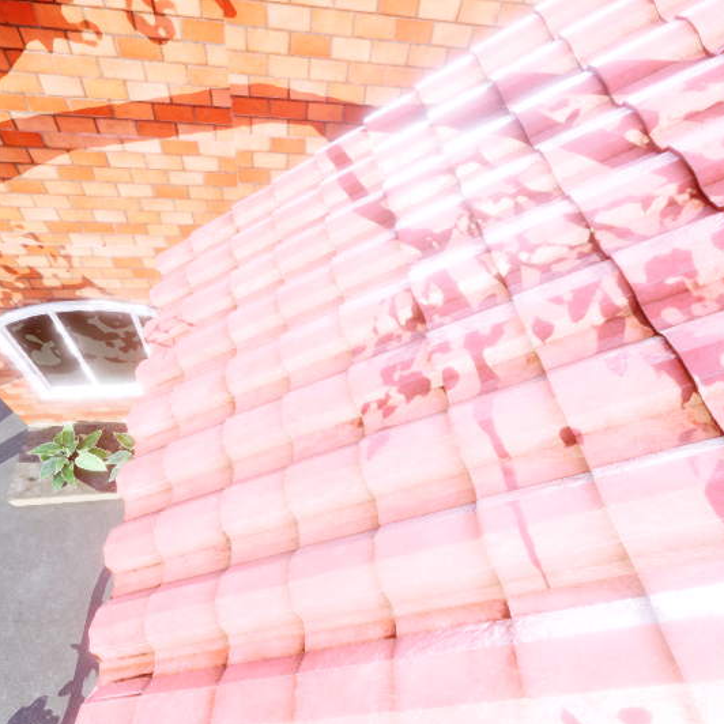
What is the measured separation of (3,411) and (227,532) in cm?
601

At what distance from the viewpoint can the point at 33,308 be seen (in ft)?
13.0

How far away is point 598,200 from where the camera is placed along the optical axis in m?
1.82

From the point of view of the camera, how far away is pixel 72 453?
5.56 meters

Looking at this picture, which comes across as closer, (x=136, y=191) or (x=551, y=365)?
(x=551, y=365)

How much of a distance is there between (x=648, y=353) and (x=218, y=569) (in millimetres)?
1962

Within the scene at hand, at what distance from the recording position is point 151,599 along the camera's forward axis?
6.48ft

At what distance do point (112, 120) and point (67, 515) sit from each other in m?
4.82

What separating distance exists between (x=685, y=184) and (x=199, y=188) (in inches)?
119

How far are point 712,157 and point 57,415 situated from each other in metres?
6.70

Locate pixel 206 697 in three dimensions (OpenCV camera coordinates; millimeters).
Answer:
(-614, 1318, 1660)

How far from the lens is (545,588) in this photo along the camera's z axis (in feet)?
4.48

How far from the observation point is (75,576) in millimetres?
4976

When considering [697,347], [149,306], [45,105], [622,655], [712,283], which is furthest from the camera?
[149,306]

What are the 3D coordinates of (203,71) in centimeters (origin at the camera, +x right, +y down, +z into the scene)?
(-99, -180, 270)

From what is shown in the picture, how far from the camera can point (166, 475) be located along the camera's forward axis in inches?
91.9

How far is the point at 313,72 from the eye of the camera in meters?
2.80

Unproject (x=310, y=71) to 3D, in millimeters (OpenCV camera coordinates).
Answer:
(-331, -1844, 2796)

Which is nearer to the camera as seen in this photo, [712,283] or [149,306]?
[712,283]

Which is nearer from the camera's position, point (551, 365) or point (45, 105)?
point (551, 365)

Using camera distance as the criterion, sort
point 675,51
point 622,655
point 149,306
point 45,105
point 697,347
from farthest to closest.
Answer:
1. point 149,306
2. point 45,105
3. point 675,51
4. point 697,347
5. point 622,655

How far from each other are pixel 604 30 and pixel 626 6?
5.9 inches

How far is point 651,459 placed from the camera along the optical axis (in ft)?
4.49
